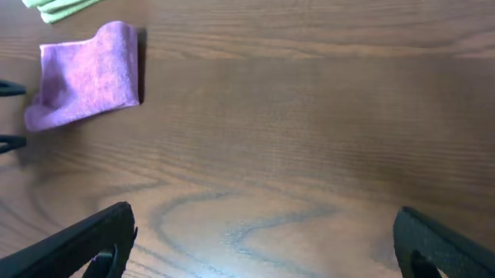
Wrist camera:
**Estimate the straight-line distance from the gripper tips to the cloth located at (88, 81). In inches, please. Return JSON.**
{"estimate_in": 14.9}

